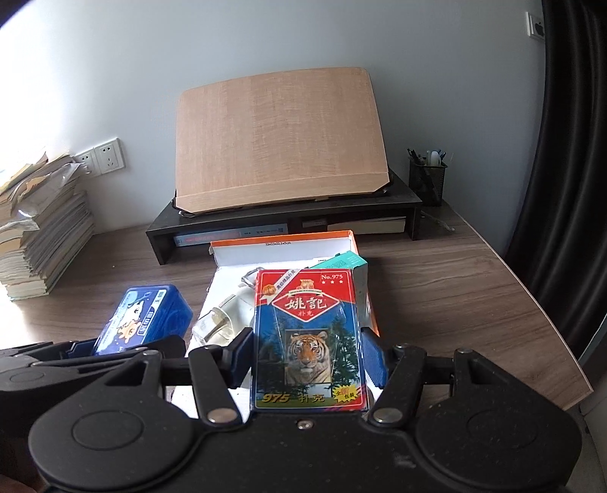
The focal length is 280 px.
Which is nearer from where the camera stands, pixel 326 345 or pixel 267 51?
pixel 326 345

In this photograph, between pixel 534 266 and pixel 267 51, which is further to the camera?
pixel 534 266

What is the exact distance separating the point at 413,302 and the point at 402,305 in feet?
0.056

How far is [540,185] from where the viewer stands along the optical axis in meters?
0.537

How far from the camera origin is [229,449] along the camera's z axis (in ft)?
0.151

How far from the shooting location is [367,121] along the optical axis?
17.98 inches

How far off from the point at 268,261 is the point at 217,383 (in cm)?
38.3

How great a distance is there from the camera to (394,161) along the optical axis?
60.3 centimetres

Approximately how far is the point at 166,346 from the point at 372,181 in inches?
15.65

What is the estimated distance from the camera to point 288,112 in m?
0.458

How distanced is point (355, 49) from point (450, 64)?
0.226m

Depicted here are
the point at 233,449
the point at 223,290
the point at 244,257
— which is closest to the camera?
the point at 233,449

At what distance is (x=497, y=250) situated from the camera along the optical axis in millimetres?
763

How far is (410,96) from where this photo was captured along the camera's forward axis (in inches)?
20.22

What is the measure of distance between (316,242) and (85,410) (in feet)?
1.308

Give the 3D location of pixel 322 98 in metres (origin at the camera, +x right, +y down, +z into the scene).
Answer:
(0.032, -0.306, 0.456)

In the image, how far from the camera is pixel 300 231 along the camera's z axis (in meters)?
0.527

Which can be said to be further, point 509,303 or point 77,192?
point 77,192

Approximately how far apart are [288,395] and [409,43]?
0.667 meters

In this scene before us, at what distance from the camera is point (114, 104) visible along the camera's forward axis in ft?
1.568

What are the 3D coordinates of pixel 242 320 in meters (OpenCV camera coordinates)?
(-0.072, 0.064, 0.317)

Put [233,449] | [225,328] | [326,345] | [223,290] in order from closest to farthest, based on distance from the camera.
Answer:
1. [233,449]
2. [326,345]
3. [225,328]
4. [223,290]

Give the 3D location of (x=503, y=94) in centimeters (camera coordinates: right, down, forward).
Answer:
(50.2, -43.2, 48.4)
